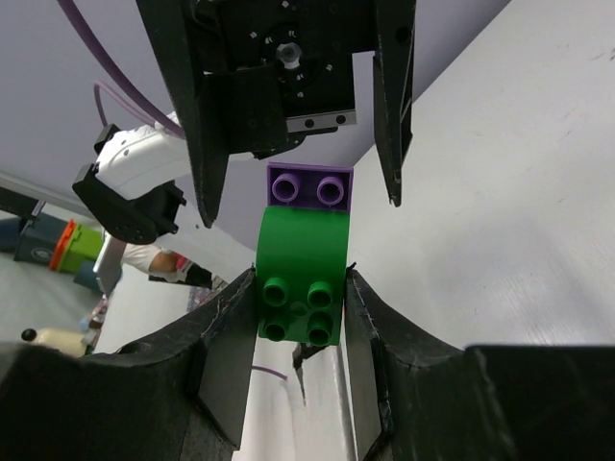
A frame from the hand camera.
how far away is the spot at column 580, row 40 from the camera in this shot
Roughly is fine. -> About 18 inches.
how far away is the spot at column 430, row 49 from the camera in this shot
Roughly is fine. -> About 27 inches.
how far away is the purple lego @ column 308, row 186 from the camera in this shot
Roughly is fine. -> About 5 inches.
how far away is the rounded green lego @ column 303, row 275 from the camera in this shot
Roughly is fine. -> About 5 inches.
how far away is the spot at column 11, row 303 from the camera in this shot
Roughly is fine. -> About 88 inches.
